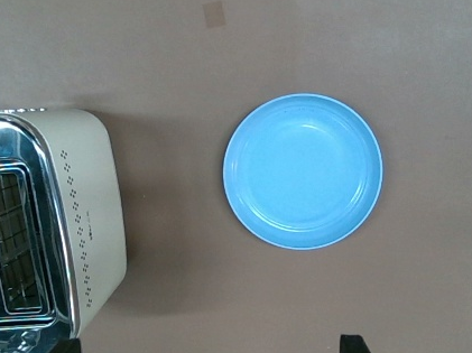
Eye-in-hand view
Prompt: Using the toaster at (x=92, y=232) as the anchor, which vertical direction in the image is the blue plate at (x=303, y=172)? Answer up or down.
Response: up

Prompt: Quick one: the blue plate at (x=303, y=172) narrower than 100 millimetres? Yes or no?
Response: no

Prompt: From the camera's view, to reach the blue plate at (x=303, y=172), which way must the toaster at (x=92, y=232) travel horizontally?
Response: right

